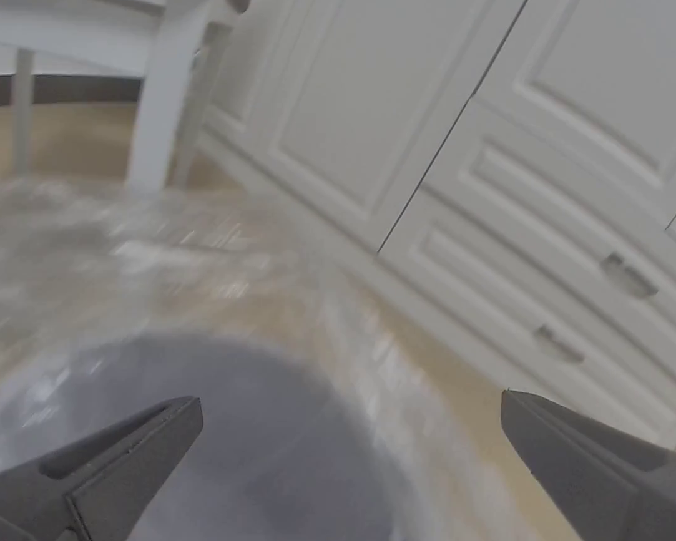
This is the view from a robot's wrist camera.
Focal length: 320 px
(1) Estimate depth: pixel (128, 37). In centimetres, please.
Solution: Around 14.0 cm.
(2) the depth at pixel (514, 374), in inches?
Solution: That's 24.3 in.
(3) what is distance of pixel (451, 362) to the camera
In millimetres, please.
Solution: It's roughly 647 mm from the lens.
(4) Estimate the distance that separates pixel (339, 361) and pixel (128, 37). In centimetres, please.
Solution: It's about 49.9 cm.
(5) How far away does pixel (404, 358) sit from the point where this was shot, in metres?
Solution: It's roughly 0.594 m from the lens.
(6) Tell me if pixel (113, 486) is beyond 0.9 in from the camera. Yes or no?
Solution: Yes
